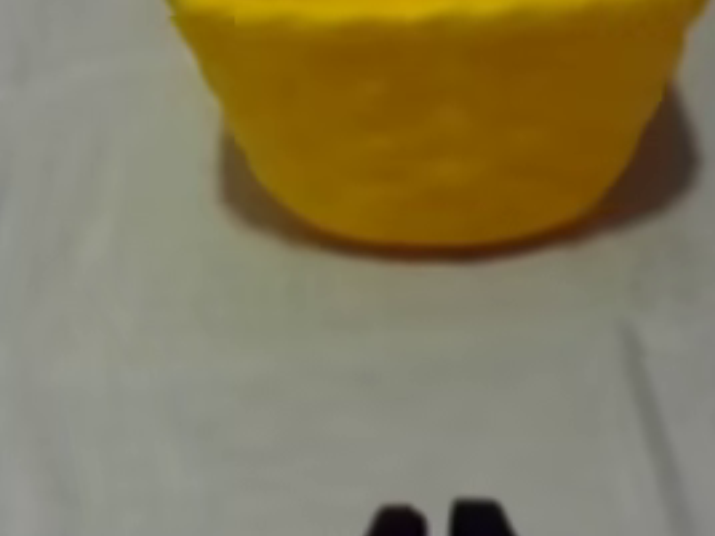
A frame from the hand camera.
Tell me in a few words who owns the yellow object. Can't tell from the photo.
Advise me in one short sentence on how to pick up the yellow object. Grip it gently by its rim and lift it straight up, keeping it level.
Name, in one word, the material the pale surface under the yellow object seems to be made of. Fabric
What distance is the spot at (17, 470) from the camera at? 30.8 cm
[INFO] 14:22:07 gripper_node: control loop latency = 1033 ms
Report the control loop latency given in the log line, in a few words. 1033 ms
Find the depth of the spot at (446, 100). 30.5 cm
